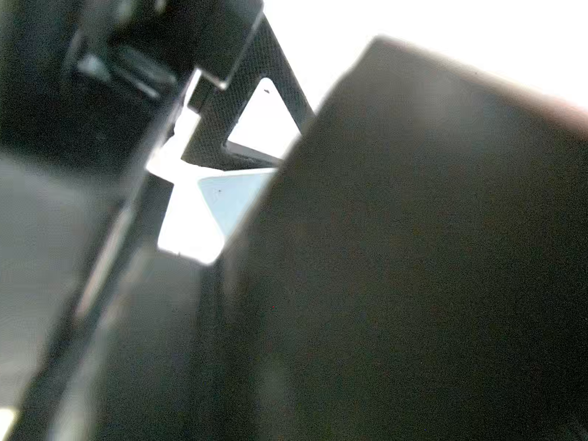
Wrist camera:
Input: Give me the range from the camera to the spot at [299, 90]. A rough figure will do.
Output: That's 11 cm.
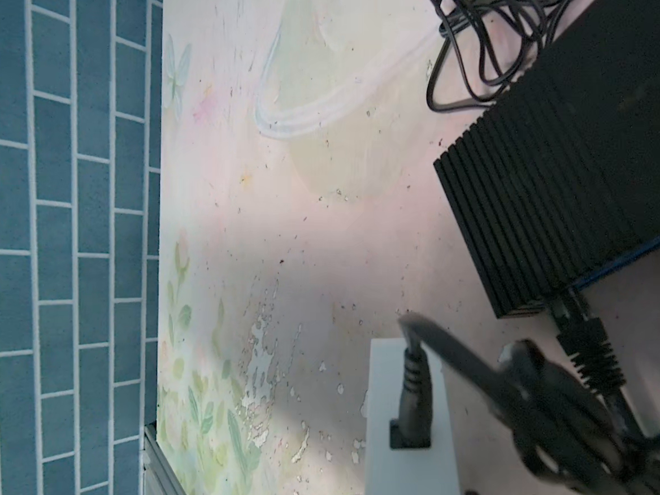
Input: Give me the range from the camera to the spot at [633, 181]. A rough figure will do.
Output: That's 9 cm.
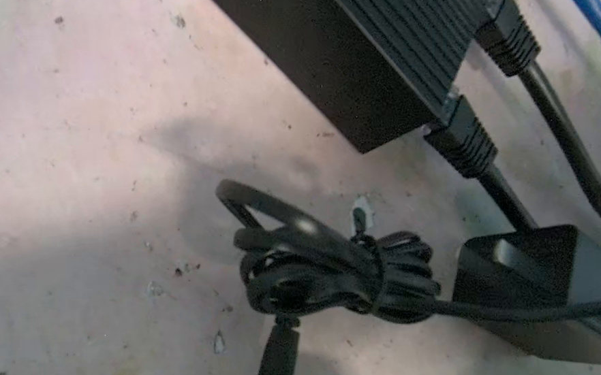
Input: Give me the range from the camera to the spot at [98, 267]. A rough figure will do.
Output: That's 10 cm.
